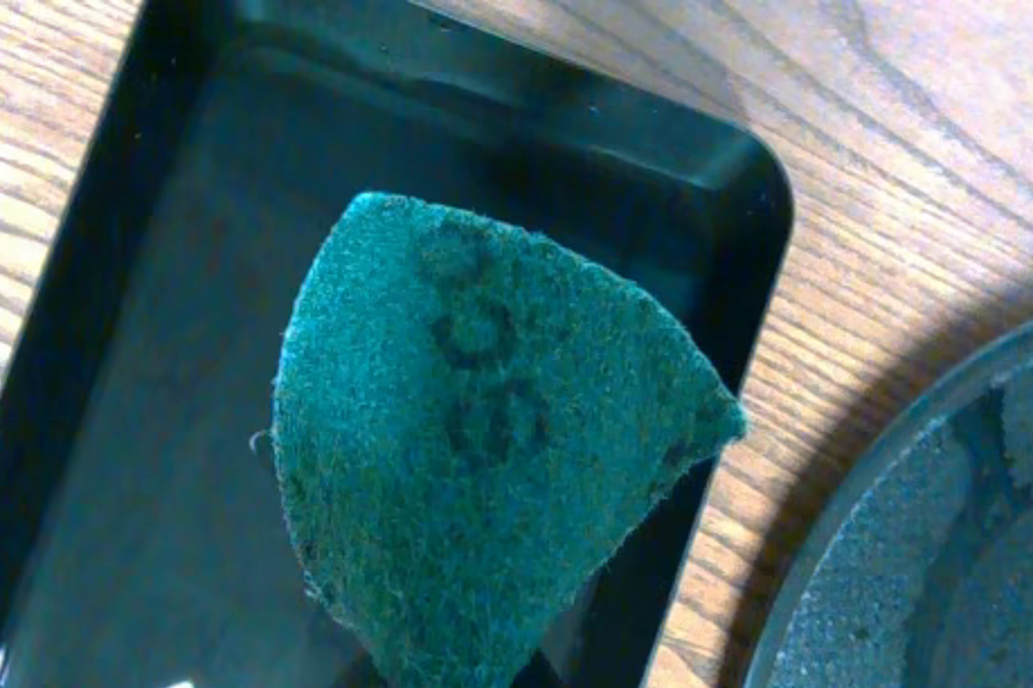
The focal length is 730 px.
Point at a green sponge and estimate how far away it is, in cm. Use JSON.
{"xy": [502, 401], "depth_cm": 7.6}
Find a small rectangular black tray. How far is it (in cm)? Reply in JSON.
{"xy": [118, 594], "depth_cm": 22.4}
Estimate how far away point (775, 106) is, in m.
0.25
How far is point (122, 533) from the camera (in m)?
0.23
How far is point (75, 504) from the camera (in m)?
0.22
